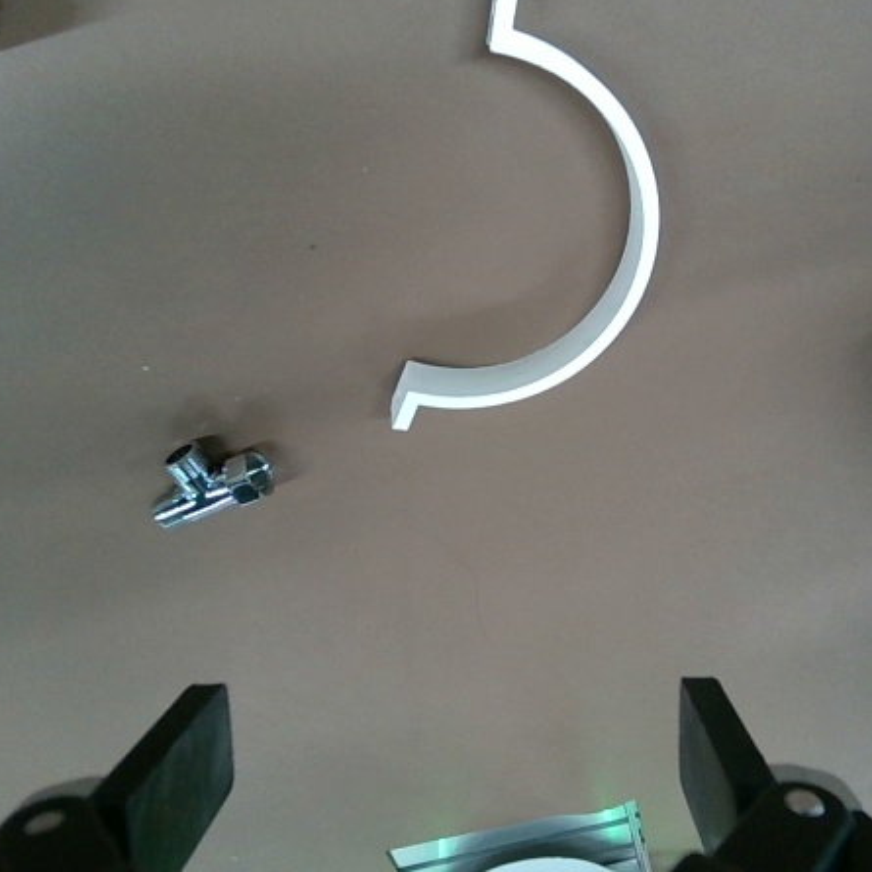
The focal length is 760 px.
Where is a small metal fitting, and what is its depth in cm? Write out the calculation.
Pixel: (212, 483)
Endpoints: (195, 439), (219, 510)
Size in pixels = sqrt((219 - 195)^2 + (510 - 439)^2) = 75 px
Real size ≈ 3.6 cm
Distance = focal length * real size / size in pixels = 760 * 3.6 / 75 = 36.5 cm
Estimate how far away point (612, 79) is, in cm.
30.2
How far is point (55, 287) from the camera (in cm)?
32.5
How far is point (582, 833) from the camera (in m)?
0.588
